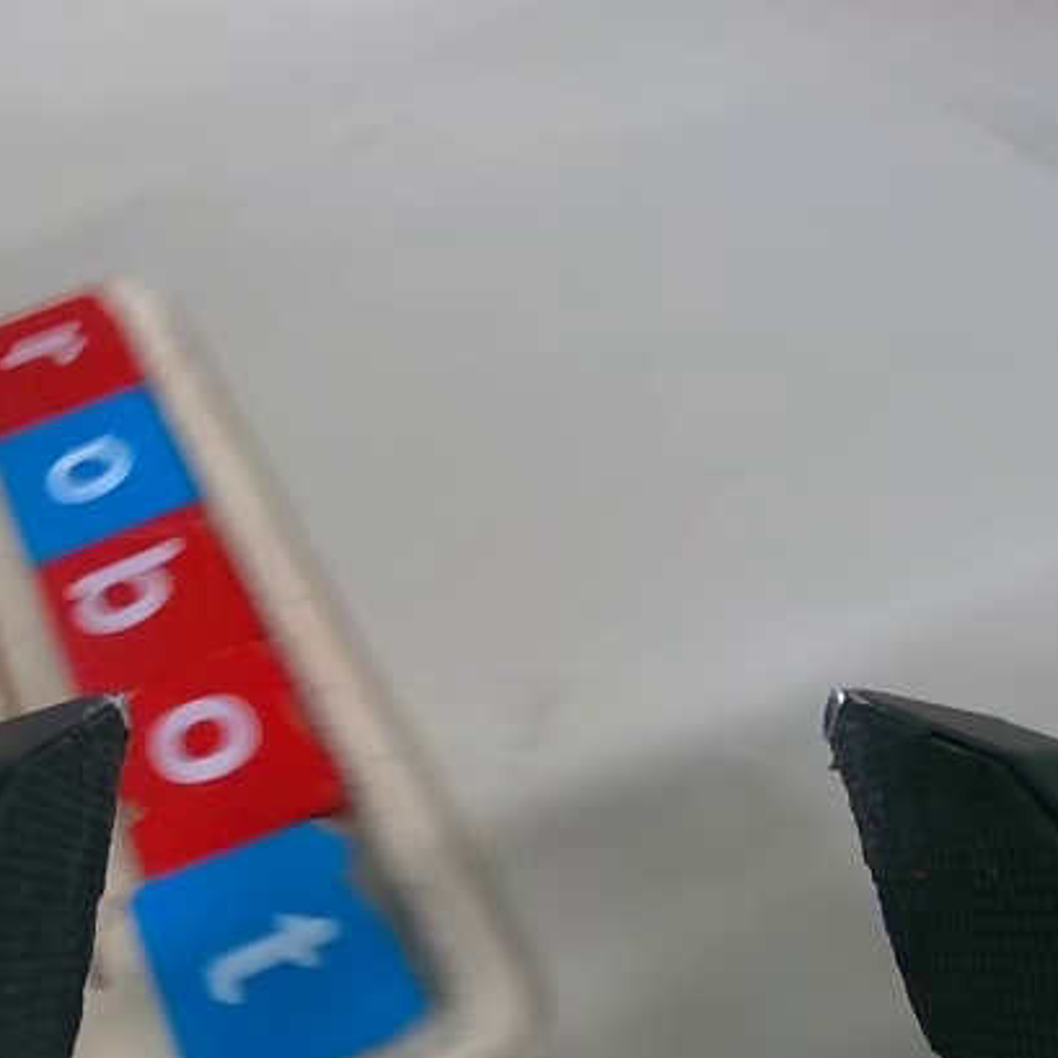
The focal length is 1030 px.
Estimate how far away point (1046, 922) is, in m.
0.070
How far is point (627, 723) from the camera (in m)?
0.157
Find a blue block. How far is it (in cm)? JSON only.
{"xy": [280, 971], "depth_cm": 13.2}
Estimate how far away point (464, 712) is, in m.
0.161
